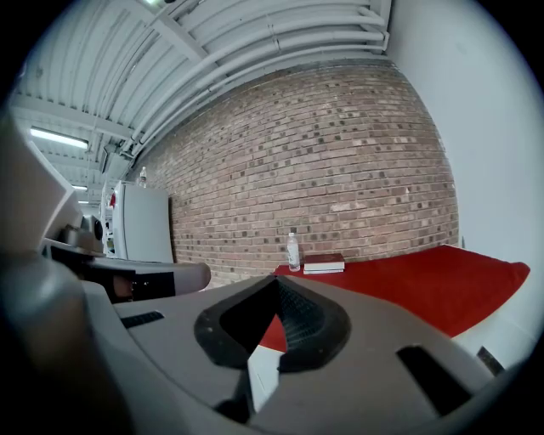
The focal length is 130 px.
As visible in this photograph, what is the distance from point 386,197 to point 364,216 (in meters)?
0.192

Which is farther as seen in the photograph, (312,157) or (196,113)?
(196,113)

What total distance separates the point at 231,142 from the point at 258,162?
0.367m

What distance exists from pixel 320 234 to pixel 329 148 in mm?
569

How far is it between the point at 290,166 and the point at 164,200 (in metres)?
1.372

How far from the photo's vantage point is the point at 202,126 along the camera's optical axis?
116.8 centimetres

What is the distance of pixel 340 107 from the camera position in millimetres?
733

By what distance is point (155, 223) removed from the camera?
1.048 meters

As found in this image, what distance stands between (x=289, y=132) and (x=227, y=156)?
555mm

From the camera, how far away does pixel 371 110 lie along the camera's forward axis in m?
0.659

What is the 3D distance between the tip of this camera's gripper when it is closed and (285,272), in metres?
0.655

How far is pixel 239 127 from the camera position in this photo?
0.998 meters

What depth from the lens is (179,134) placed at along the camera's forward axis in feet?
4.342

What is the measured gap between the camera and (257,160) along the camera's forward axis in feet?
3.062

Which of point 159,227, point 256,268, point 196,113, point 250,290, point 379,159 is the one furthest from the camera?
point 196,113

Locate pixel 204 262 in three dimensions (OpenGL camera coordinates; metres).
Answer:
(-0.671, -0.450, -1.110)

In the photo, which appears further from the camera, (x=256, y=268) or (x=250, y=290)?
(x=256, y=268)

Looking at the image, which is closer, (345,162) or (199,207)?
(345,162)

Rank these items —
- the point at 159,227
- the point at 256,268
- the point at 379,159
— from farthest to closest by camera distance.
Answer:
1. the point at 159,227
2. the point at 256,268
3. the point at 379,159

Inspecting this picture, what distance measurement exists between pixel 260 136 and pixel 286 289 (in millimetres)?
1089

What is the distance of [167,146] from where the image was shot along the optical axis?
1.428 meters

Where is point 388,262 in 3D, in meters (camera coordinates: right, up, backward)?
(0.630, -0.266, -0.556)

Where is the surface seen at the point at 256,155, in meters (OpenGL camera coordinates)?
(-0.142, 0.454, -0.938)

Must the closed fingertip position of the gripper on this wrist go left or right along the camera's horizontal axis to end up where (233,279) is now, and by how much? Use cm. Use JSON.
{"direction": "left", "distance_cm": 34.3}

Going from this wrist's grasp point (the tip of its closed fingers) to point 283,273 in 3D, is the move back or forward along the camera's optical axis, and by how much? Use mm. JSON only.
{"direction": "forward", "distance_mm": 580}

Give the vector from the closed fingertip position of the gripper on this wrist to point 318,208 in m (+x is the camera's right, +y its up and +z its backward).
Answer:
(0.281, 0.094, -0.687)

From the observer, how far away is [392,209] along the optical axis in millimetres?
644
